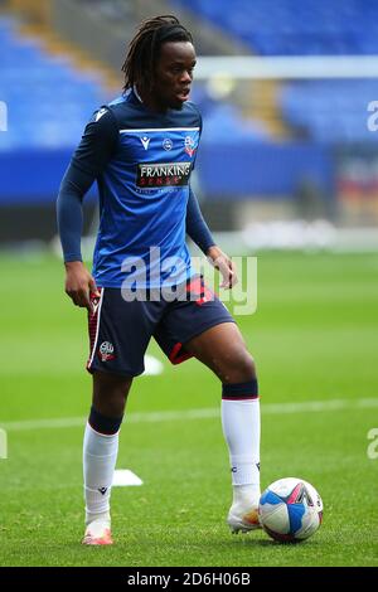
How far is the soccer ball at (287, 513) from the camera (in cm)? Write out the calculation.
Edge pixels: (290, 477), (290, 542)
Actual span ≈ 28.1 cm
Span in pixels = 542 - 477 = 65 px
Focal length ≈ 2490 px
Depth = focal length · actual span / span in pixels = 2490 · 28.1 / 65 = 1076.4 cm
